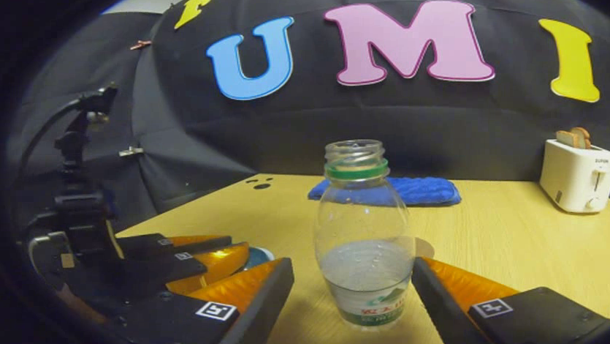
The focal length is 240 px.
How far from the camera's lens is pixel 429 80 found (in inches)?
20.58

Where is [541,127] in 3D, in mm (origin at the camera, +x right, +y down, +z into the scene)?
(619, -165, 400)

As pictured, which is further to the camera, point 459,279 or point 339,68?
point 339,68

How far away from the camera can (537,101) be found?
0.382 meters

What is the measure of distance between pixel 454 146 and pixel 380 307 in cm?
57.8

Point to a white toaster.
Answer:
[577,174]

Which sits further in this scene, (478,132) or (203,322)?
(478,132)

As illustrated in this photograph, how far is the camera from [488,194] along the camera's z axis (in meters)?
0.453

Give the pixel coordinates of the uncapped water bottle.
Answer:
(364, 238)

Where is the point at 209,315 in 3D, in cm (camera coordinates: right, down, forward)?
(-4.0, 6.0, 7.2)

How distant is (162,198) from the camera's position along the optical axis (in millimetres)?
951

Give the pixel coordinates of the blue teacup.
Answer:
(259, 255)

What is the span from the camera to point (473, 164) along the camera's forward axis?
0.550m

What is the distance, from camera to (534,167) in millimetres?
450

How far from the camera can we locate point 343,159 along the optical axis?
0.471 feet

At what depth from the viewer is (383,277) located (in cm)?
13.6

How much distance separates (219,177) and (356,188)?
0.841 m

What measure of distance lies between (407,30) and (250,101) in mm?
541

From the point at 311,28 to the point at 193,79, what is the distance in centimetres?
47.2

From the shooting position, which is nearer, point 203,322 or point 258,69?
point 203,322
